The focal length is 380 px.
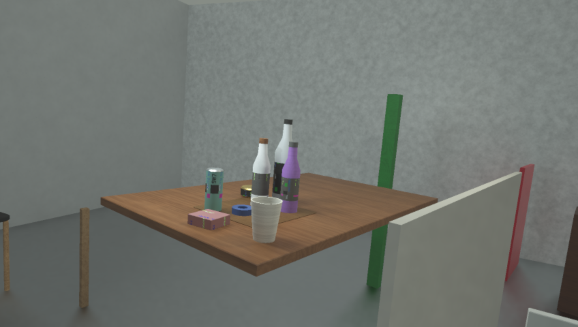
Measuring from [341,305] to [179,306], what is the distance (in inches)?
39.38

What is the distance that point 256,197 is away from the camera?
97.3 centimetres

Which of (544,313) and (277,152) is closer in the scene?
(544,313)

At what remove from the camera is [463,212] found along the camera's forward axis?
2.827 ft

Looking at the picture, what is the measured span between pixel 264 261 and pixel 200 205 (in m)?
0.485

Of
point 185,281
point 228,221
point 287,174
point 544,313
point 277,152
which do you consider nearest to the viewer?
point 544,313

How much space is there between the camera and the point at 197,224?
3.343 feet

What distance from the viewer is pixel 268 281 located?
265.4 cm

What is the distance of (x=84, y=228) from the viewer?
2.074 metres

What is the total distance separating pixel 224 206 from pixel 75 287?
1711 millimetres

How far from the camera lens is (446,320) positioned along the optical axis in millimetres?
889

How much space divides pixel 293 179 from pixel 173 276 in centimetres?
177.6

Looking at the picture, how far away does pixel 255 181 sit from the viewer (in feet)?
4.157

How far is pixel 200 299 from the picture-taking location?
2.335 meters

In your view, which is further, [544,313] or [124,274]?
[124,274]

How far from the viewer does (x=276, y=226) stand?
3.094 feet

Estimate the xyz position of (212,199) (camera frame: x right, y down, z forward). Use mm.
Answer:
(-234, 109, 1148)

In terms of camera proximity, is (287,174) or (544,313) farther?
(287,174)

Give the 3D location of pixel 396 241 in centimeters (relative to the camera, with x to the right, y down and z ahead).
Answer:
(16.7, 12.1, 58.6)

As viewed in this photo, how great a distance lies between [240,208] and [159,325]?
1260mm

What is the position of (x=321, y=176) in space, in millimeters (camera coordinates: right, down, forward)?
(175, 72, 2037)

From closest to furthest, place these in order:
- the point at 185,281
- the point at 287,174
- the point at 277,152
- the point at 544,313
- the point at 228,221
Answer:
the point at 544,313
the point at 228,221
the point at 287,174
the point at 277,152
the point at 185,281

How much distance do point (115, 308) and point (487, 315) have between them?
1.911m
